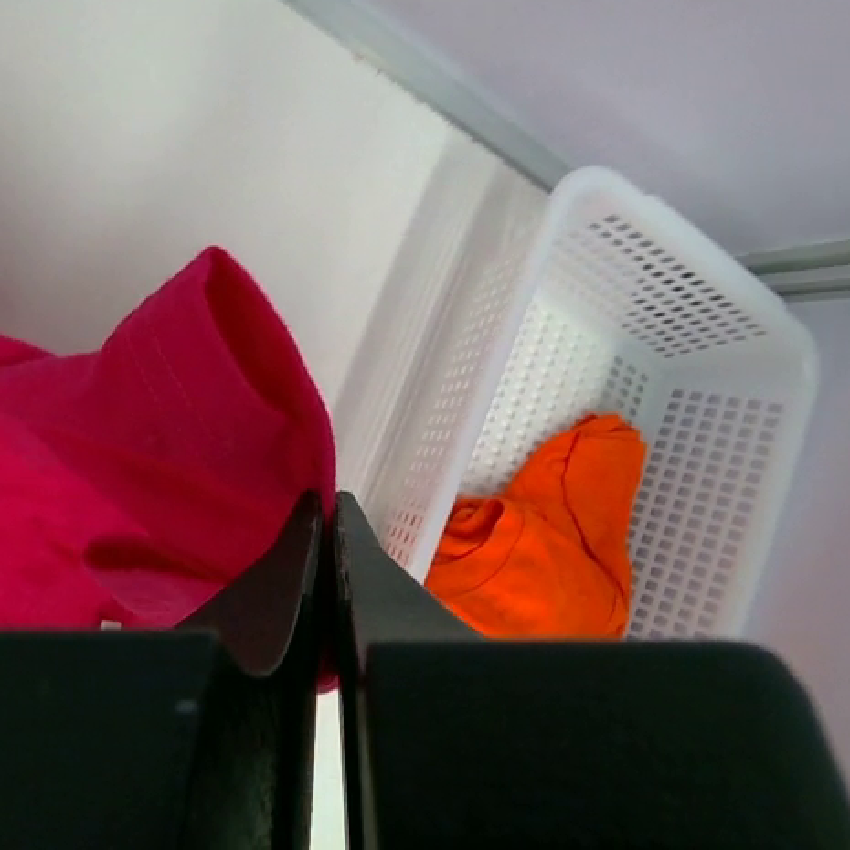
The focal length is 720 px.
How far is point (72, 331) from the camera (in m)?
0.383
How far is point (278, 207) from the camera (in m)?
0.427
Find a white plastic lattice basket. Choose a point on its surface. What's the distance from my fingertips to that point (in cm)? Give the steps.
Where the fingertips would meet: pixel (325, 497), depth ~ 14.9 cm
White plastic lattice basket: pixel (622, 315), depth ~ 50.7 cm
Forward = object depth - fingertip depth = 50.7 - 14.9 = 35.8 cm
Right of the fingertips ~ 20.4 cm
Down from the fingertips ~ -8.6 cm
Total distance = sqrt(forward**2 + right**2 + down**2) = sqrt(35.8**2 + 20.4**2 + (-8.6)**2) = 42.1 cm
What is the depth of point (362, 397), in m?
0.457
